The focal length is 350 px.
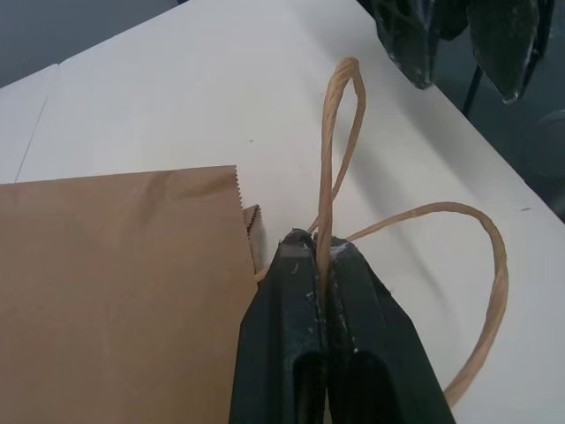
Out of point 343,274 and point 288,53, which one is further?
point 288,53

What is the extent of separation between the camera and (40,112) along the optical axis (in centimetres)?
43.0

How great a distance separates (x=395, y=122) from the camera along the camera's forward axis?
233 millimetres

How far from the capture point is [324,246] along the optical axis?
0.08 m

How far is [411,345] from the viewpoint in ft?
0.20

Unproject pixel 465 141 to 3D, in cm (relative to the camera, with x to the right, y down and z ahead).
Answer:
(11.1, -4.4, 21.0)

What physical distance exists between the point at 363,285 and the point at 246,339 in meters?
0.03

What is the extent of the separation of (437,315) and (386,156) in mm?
103

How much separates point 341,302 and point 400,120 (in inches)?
7.75

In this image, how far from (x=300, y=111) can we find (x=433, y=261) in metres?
0.15

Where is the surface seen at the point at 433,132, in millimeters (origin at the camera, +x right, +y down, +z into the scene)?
(96, -52, 220)

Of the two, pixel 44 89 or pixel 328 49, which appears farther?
pixel 44 89

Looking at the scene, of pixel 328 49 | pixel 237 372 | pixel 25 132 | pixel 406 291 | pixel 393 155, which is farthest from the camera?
pixel 25 132

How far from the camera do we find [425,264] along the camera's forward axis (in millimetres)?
174

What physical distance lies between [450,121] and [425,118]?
1.6cm

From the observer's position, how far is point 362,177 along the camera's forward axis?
0.708ft

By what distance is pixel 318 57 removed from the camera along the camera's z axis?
0.30 metres

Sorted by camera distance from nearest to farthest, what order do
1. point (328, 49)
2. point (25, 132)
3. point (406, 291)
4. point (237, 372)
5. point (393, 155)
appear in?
point (237, 372), point (406, 291), point (393, 155), point (328, 49), point (25, 132)

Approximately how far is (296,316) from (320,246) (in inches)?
0.84

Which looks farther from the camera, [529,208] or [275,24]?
[275,24]

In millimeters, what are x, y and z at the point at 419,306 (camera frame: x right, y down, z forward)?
(64, 44, 163)

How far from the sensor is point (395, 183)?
0.679 feet

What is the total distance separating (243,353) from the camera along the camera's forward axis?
0.06 metres
